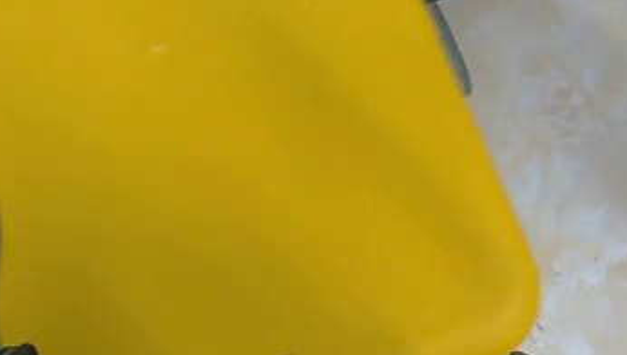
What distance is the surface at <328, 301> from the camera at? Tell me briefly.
In camera coordinates, the surface at <328, 301> has a depth of 19 cm.
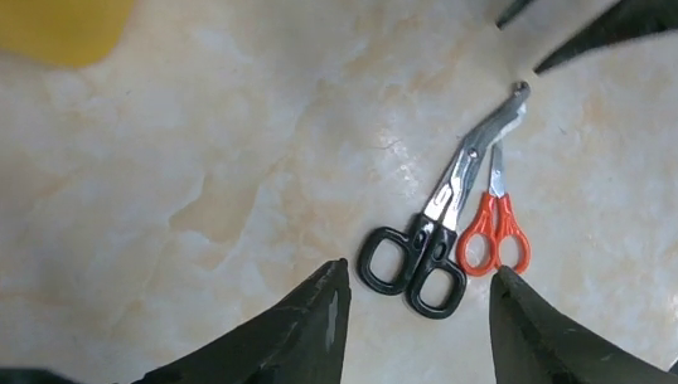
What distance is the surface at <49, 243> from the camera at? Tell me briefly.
In camera coordinates, the surface at <49, 243> has a depth of 24 cm.
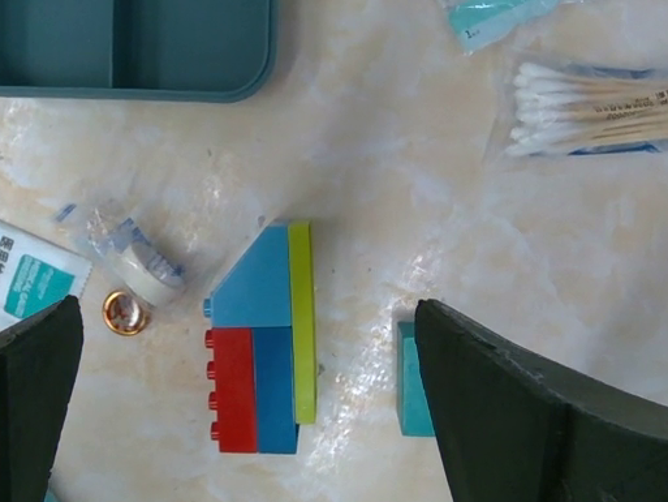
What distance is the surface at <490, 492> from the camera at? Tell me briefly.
In camera coordinates, the surface at <490, 492> has a depth of 11 cm.
